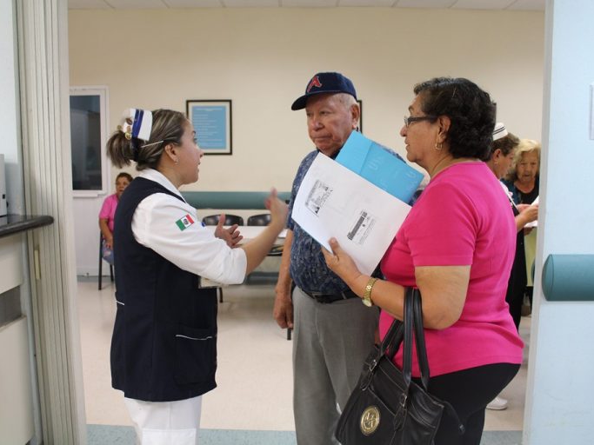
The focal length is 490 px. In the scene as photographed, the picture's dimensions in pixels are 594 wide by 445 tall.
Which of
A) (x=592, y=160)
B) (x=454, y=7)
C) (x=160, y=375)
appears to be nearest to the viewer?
(x=160, y=375)

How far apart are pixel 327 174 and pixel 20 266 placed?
4.65ft

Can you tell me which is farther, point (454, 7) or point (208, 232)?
point (454, 7)

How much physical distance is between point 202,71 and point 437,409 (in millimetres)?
5235

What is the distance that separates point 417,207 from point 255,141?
4.74m

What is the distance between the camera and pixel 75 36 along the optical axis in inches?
221

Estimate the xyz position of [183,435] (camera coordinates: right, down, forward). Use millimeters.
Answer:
(-352, 661, 1512)

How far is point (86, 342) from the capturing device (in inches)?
149

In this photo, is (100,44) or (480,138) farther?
(100,44)

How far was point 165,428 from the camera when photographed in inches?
59.0

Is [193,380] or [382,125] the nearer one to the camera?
[193,380]

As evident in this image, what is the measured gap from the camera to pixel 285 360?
11.5ft

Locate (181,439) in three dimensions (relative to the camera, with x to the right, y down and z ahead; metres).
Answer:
(-0.36, 0.67, 1.50)

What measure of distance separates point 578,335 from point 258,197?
166 inches

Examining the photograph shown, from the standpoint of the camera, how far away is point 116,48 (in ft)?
18.5

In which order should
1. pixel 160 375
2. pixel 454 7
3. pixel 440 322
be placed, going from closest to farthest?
pixel 440 322
pixel 160 375
pixel 454 7

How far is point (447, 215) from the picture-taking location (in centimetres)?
109

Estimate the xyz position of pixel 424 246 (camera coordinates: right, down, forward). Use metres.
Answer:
(0.29, 0.05, 1.10)

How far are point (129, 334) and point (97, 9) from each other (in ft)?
17.3

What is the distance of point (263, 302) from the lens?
195 inches

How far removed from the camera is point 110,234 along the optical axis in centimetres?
509

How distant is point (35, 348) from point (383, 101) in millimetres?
4635

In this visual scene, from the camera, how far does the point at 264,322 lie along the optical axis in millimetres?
4337
